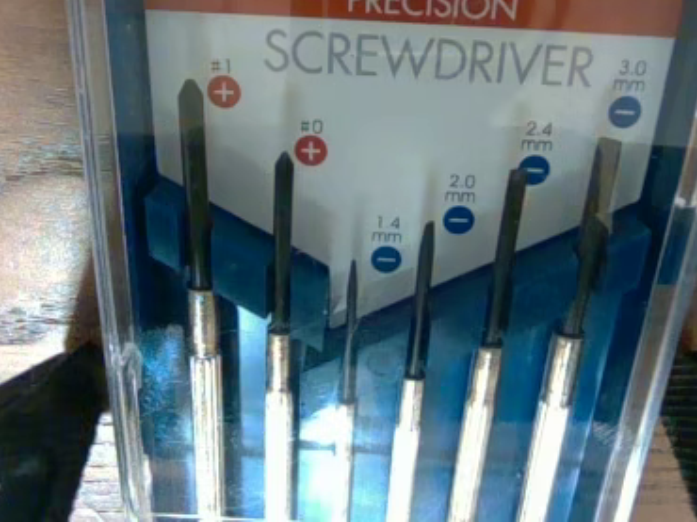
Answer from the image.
fingertips to the screwdriver located at (486,362): Right by 1.6 cm, up by 1.2 cm, back by 0.4 cm
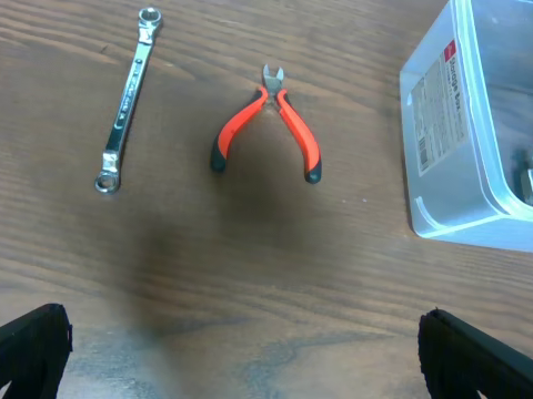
fingertips to the pliers located at (271,89): Right by 2.2 cm, up by 2.2 cm, forward by 24.3 cm
